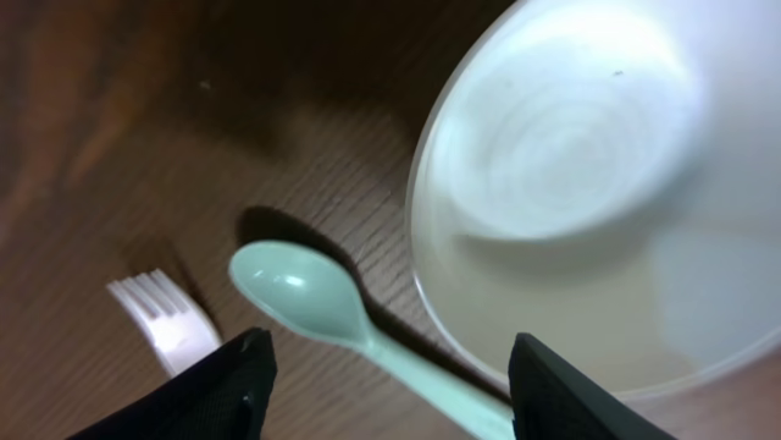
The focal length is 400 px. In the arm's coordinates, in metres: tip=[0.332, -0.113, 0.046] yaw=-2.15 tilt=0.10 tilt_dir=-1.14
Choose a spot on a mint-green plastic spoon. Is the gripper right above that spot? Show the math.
Mint-green plastic spoon: pixel (306, 293)
Where the gripper would land: (379, 257)
Error right in the picture ~ -0.027 m
Error up in the picture ~ -0.010 m
Picture right, in the arm's axes = (cos(yaw), sin(yaw)) = (cos(-2.15), sin(-2.15)) = (-0.547, -0.837)
Picture up, in the arm's axes = (-sin(yaw), cos(yaw)) = (0.837, -0.547)
Move = error right * picture right + error up * picture up = -0.027 * (-0.547, -0.837) + (-0.010) * (0.837, -0.547) = (0.006, 0.028) m
Goal = tip + move = (0.332, -0.113) + (0.006, 0.028) = (0.338, -0.085) m
Distance to move = sqrt(0.006**2 + 0.028**2) = 0.029 m
Lined up (within 0.02 m)? 0.029 >= 0.02, so no
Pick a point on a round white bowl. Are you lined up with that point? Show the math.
Round white bowl: pixel (574, 183)
Where the gripper would land: (379, 257)
Error right in the picture ~ 0.068 m
Error up in the picture ~ 0.030 m
Picture right, in the arm's axes = (cos(yaw), sin(yaw)) = (cos(-2.15), sin(-2.15)) = (-0.547, -0.837)
Picture up, in the arm's axes = (-sin(yaw), cos(yaw)) = (0.837, -0.547)
Move = error right * picture right + error up * picture up = 0.068 * (-0.547, -0.837) + 0.030 * (0.837, -0.547) = (-0.012, -0.073) m
Goal = tip + move = (0.332, -0.113) + (-0.012, -0.073) = (0.320, -0.186) m
Distance to move = sqrt((-0.012)**2 + (-0.073)**2) = 0.074 m
Lined up (within 0.02 m)? 0.074 >= 0.02, so no
